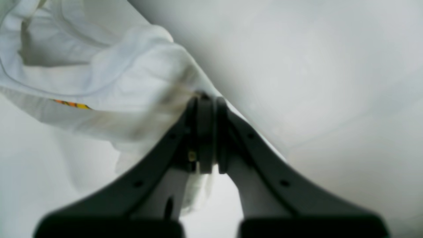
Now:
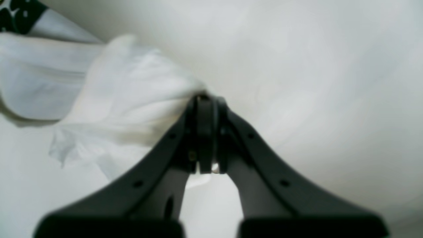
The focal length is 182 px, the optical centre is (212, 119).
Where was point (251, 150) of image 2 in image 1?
on the gripper
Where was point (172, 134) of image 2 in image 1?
on the gripper
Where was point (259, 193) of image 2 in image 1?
on the gripper
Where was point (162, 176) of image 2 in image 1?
on the gripper
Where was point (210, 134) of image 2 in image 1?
on the gripper
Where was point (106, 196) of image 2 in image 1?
on the gripper
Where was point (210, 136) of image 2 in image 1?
on the gripper
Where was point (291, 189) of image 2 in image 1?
on the gripper
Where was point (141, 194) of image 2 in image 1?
on the gripper
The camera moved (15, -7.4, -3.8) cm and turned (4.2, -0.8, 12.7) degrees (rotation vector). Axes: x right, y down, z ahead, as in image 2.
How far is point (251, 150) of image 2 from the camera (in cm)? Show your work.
Match in image 1: it moves with the camera, so can't triangulate
Estimated depth ≈ 7.4 cm
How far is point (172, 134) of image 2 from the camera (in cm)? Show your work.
Match in image 1: it moves with the camera, so can't triangulate
Estimated depth ≈ 8.6 cm
